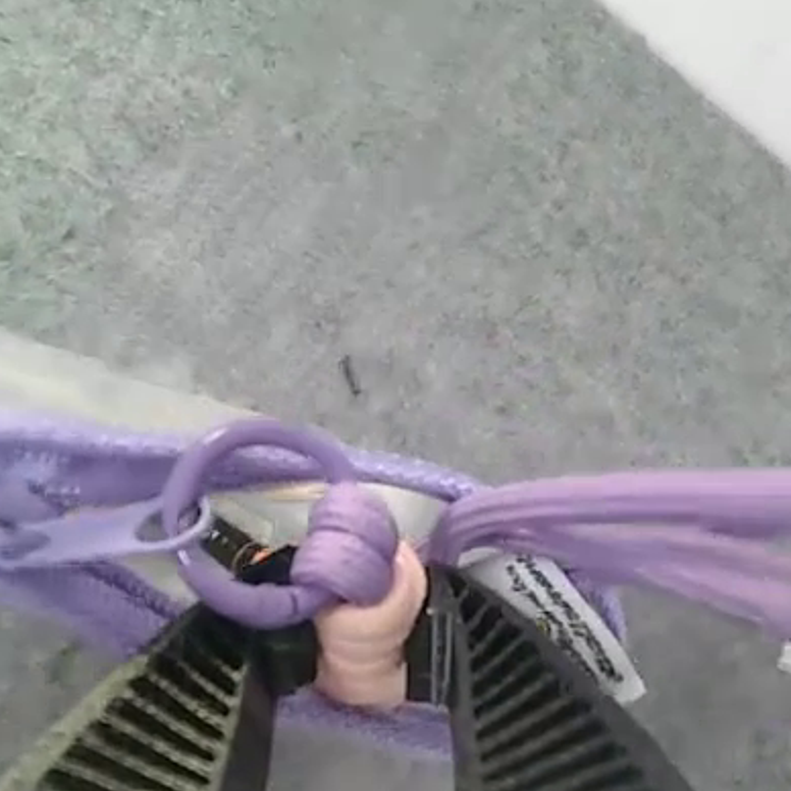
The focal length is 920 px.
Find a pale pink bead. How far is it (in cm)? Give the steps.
Position in the image: (361, 667)
Endpoints: (323, 613), (409, 630)
Size in the image = √((409 − 323)² + (630 − 613)²) = 88 px
Physical size ≈ 1.1 cm
Depth = focal length × physical size ÷ size in the image = 920 × 1.1 ÷ 88 = 11.5 cm
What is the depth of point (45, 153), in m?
0.357
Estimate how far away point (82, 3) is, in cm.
38.4
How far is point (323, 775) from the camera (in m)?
0.301
